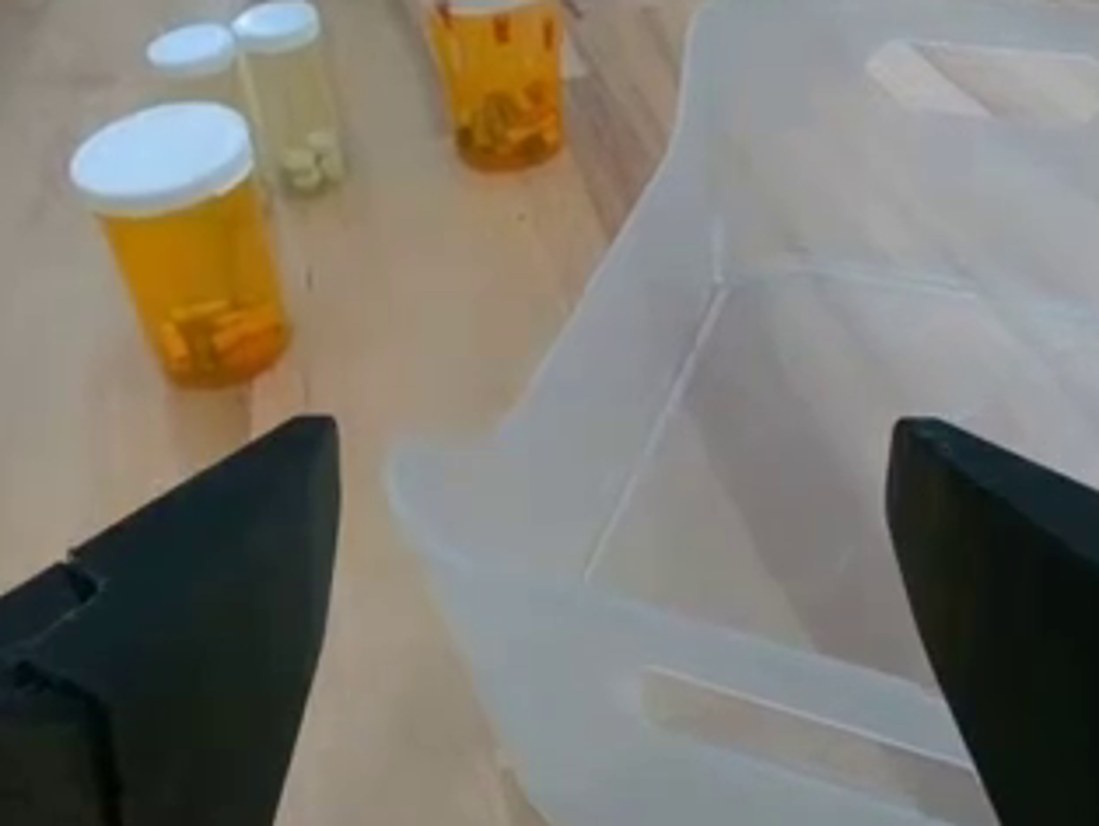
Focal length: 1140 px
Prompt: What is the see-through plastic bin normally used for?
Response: It is normally used for holding and storing items.

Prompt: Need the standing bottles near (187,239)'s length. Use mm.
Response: About 75 millimetres

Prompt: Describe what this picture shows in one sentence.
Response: Two dark gripper fingers reach over a wooden surface with an empty translucent plastic bin and several pill bottles, some amber and some pale.

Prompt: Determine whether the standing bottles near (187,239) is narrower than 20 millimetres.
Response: No

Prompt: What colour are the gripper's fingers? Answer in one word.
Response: Black

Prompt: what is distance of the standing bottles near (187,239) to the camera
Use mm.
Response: About 280 millimetres

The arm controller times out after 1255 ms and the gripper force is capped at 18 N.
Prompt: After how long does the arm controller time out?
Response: 1255 ms

